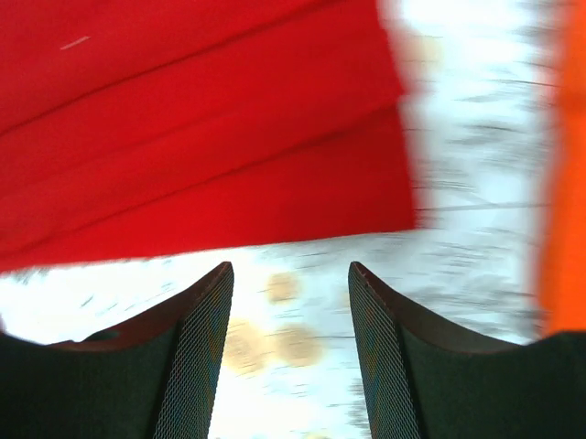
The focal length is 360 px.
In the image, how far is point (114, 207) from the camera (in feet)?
0.812

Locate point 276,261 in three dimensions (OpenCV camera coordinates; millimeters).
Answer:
(-10, 22, 216)

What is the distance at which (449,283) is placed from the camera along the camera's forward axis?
0.183 metres

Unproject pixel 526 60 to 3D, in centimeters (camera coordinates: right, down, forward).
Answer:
(10.0, -7.0, 15.2)

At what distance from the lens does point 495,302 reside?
0.581 ft

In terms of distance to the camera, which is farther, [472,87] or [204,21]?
[204,21]

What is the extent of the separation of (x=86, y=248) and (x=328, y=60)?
214 mm

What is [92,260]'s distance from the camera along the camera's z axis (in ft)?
0.857

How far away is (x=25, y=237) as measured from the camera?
0.287 meters

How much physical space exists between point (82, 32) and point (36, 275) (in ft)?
0.658

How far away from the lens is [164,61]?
0.679 ft

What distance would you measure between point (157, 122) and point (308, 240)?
118 millimetres

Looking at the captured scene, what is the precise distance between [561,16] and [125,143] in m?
0.236

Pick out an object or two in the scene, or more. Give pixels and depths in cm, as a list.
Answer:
- red hem (211, 155): 21.3 cm

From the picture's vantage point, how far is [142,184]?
235 millimetres

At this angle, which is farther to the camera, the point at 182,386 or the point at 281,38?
the point at 281,38

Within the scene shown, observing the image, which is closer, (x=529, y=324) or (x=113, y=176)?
(x=529, y=324)

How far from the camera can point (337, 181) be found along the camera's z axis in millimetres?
192
